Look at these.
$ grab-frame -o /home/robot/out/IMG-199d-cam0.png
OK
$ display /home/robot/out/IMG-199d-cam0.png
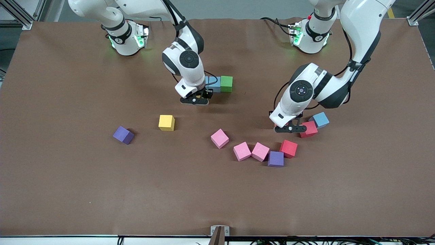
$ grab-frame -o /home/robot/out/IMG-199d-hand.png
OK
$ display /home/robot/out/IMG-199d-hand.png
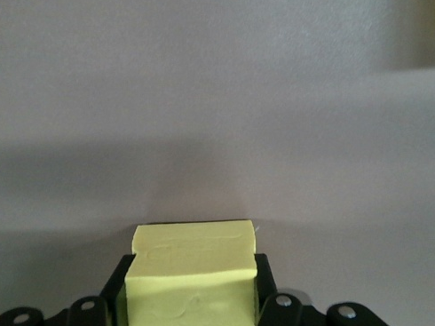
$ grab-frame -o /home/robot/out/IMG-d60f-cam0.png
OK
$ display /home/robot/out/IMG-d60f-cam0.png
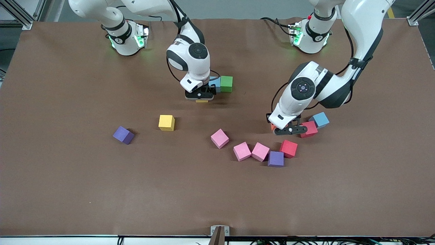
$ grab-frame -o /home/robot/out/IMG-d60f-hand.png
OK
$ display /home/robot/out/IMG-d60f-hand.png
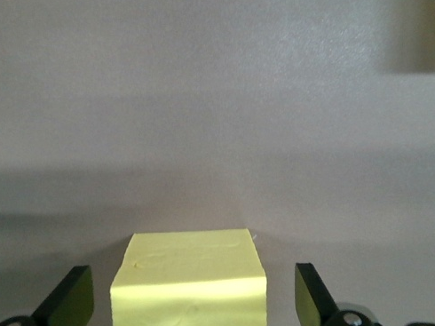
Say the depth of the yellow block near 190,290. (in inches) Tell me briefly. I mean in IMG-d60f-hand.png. About 5.1 inches from the camera.
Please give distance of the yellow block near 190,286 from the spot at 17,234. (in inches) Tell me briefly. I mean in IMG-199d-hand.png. ~4.9 inches
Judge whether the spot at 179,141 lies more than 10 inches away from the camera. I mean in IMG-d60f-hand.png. No
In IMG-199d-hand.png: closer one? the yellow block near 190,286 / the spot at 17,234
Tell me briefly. The yellow block near 190,286.
